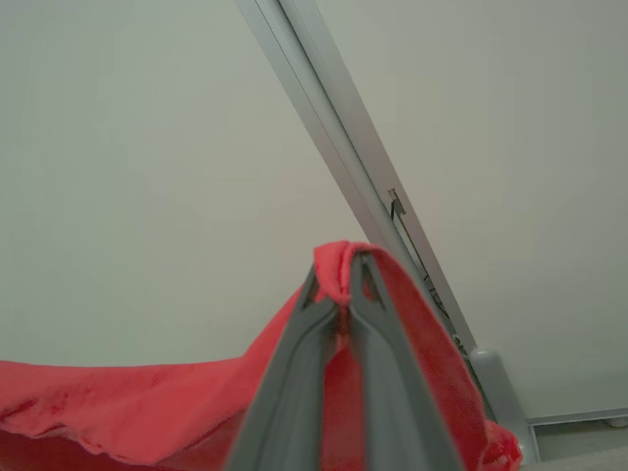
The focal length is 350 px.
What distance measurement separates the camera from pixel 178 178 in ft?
1.51

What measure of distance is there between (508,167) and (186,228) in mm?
406

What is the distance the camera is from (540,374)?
44.6 centimetres

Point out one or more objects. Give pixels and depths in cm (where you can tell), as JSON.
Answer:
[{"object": "garment", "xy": [106, 406]}, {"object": "metal post", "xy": [335, 127], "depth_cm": 38.1}]

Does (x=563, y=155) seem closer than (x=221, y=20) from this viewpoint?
Yes

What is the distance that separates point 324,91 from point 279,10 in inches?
3.36

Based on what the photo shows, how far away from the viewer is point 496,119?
0.33 metres

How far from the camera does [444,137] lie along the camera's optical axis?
0.35 metres

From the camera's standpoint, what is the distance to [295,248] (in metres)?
0.46

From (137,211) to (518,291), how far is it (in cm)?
50.8

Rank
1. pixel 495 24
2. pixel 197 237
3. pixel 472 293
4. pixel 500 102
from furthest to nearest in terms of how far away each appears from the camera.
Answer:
1. pixel 197 237
2. pixel 472 293
3. pixel 500 102
4. pixel 495 24

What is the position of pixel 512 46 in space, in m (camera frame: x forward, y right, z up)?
(0.297, 0.178, 0.171)

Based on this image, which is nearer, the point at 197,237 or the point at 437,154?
the point at 437,154

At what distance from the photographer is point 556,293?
1.271ft

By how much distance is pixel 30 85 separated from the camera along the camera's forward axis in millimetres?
463

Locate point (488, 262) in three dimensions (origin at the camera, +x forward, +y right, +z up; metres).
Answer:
(0.394, 0.206, -0.032)

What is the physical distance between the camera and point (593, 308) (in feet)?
1.25

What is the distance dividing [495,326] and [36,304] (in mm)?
766
